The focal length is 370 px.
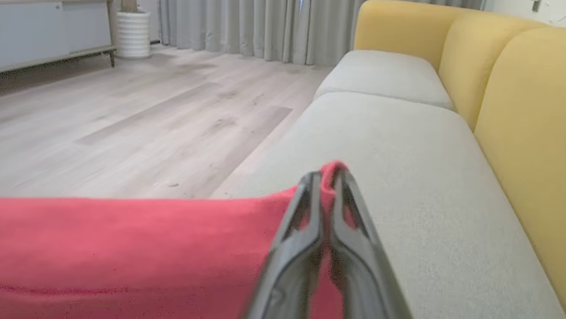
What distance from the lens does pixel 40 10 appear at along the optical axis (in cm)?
216.8

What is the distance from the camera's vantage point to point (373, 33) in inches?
94.55

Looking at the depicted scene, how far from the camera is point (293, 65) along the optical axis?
11.182ft

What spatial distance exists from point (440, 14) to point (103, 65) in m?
2.413

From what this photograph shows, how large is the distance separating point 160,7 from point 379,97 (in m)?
3.108

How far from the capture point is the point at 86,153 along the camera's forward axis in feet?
5.123

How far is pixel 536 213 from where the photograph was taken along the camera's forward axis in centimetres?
66.5

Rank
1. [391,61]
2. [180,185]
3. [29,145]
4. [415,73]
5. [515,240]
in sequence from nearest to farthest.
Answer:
[515,240] → [180,185] → [29,145] → [415,73] → [391,61]

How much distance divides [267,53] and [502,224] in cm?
316.1

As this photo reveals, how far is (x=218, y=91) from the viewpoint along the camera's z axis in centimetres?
246.6

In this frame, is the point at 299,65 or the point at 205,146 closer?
the point at 205,146

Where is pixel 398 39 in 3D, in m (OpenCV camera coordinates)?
(0.757, -0.787, 2.349)

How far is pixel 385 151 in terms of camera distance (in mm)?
836

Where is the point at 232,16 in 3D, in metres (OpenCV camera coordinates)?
(-0.473, -1.350, 3.529)

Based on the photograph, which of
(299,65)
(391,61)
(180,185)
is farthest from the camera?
(299,65)

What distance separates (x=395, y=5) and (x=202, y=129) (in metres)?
1.489

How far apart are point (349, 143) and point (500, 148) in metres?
0.443

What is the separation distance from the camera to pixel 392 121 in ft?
3.399

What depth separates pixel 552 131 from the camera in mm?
670

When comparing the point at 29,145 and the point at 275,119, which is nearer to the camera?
the point at 29,145

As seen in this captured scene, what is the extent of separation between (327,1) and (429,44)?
49.93 inches

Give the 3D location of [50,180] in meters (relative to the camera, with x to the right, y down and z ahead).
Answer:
(-0.800, 0.072, 1.355)

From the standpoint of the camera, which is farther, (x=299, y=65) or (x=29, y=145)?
(x=299, y=65)
